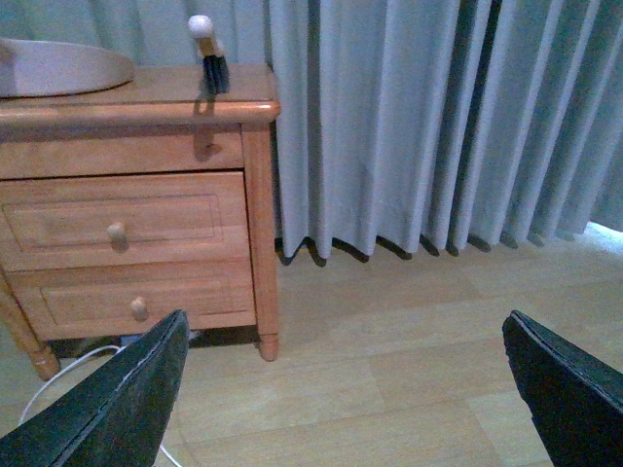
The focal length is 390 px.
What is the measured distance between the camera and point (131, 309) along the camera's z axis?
2.127 feet

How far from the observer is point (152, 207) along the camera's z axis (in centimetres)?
56.1

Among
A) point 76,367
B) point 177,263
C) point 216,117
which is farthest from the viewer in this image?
point 76,367

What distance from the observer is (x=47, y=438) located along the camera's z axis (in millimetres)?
60

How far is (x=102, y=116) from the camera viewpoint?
482 millimetres

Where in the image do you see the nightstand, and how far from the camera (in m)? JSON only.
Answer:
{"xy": [136, 195], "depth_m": 0.550}

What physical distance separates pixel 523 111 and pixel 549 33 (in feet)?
0.505

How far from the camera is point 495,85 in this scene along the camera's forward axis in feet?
2.687

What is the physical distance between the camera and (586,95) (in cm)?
85.4

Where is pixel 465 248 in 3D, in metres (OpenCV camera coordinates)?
(0.446, 0.031, 1.119)

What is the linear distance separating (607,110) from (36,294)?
120.2cm

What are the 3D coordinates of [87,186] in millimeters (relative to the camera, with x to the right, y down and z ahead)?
(-314, -72, 538)

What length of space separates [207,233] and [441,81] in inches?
22.80

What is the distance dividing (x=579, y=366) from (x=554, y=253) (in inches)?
47.84

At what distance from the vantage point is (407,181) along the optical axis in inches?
34.98

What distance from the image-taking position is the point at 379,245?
3.754 feet

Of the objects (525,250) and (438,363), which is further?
(525,250)
